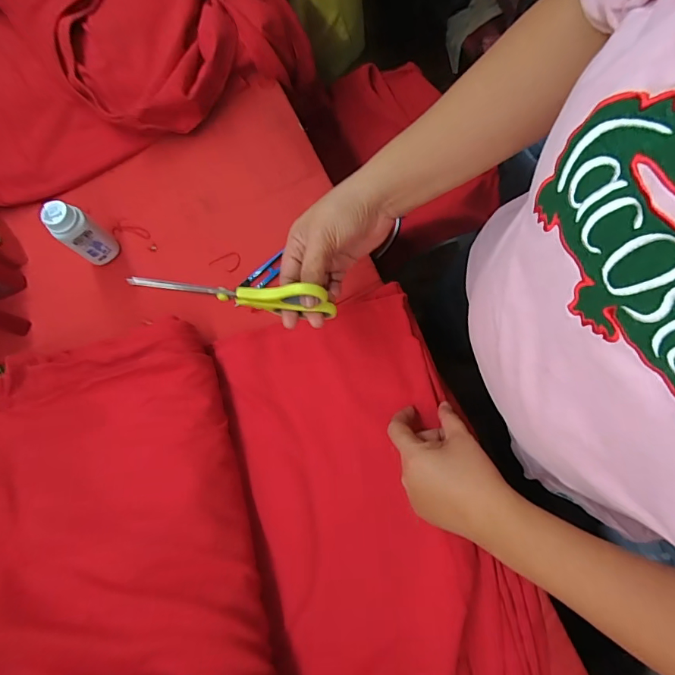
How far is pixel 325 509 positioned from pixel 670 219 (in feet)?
1.347

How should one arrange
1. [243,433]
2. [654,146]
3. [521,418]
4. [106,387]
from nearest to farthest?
1. [654,146]
2. [521,418]
3. [106,387]
4. [243,433]

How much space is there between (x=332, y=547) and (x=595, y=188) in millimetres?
415

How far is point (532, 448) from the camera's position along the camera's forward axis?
366 mm

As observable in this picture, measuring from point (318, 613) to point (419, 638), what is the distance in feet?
0.341

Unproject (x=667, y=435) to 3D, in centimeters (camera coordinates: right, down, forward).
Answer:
(15.8, 4.7, 20.5)

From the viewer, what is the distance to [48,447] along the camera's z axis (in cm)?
41.7

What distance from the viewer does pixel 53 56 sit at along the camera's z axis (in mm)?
612

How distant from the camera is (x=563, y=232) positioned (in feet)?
0.745

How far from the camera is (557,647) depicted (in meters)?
0.439

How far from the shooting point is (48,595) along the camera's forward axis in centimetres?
36.2

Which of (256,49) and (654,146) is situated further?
(256,49)

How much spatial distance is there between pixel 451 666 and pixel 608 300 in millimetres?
394

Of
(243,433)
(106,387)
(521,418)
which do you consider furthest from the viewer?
(243,433)

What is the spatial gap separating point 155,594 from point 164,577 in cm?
1.4

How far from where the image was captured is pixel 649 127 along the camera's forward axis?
183mm

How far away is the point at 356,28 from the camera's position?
88.4 centimetres

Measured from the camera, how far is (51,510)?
0.393 meters

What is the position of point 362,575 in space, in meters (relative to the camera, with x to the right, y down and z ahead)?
(0.027, 0.251, 0.453)

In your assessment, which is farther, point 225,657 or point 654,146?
point 225,657

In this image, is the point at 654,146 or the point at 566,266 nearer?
the point at 654,146

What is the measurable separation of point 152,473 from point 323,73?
91.7cm

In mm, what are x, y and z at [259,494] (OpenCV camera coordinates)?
(-89, 178, 484)
